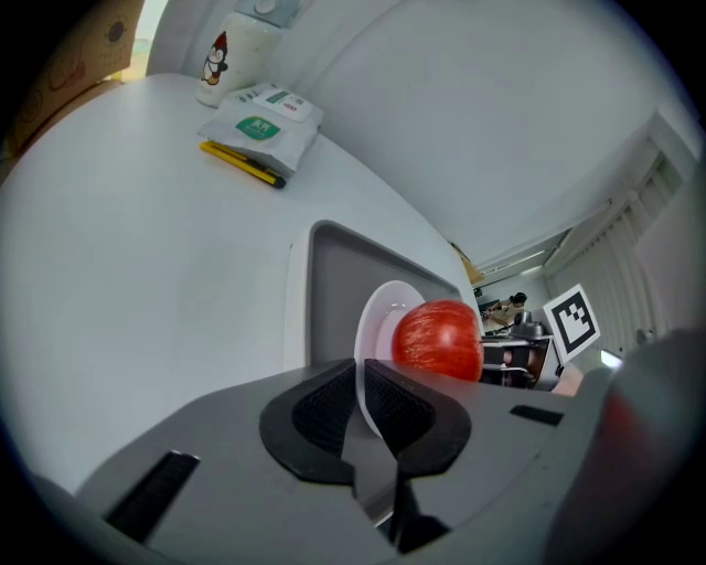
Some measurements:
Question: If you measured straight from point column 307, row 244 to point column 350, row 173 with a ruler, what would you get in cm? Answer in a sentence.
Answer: It comes to 23.7 cm.

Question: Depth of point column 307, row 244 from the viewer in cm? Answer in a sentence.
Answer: That's 11.5 cm.

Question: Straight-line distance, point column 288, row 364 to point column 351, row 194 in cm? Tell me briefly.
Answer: Straight line: 24.7 cm.

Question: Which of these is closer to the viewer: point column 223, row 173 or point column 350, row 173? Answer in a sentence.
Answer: That would be point column 223, row 173.

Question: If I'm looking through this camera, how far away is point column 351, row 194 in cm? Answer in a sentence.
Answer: That's 24.8 cm.

